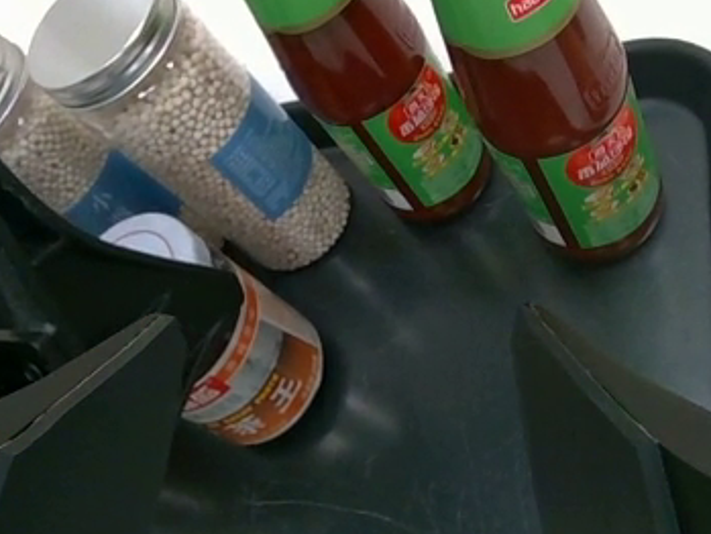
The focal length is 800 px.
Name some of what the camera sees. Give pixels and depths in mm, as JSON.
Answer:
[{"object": "orange label", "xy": [253, 355], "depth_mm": 296}]

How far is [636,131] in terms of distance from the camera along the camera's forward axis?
0.262 metres

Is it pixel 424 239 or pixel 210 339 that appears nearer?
pixel 210 339

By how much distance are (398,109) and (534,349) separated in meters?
0.174

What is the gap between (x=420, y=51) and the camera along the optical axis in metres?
0.286

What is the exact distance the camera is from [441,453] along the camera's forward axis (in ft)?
1.022

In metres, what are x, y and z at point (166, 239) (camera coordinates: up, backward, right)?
(0.010, -0.288, -0.068)

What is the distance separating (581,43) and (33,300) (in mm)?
159

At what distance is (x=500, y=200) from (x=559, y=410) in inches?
9.52

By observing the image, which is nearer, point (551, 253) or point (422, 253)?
point (551, 253)

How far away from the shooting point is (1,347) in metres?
0.196

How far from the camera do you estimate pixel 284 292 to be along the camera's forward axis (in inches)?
14.98

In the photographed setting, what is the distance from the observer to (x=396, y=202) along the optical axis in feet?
1.131

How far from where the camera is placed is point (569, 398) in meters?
0.109

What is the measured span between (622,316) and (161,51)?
0.193 m

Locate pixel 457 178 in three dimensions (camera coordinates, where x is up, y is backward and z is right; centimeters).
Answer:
(3.7, -33.4, 4.3)

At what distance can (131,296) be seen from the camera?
0.231 m
